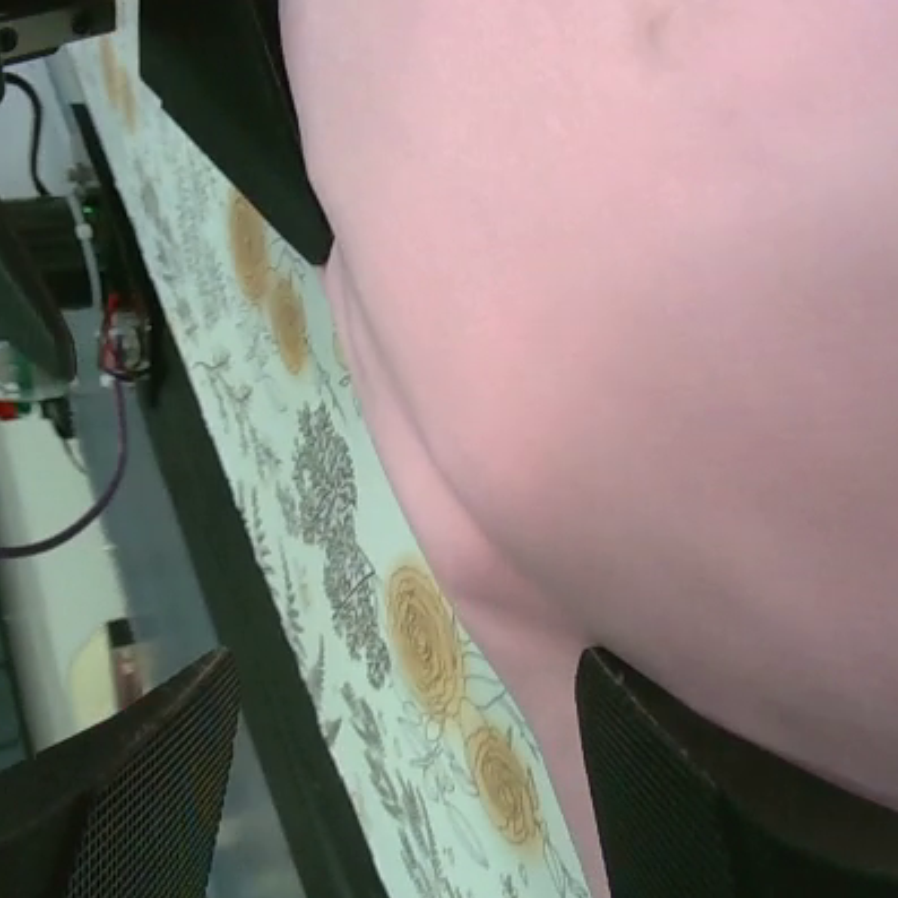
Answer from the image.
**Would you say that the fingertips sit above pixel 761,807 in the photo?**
yes

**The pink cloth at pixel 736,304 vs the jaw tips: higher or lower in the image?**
higher

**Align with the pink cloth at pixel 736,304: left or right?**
right

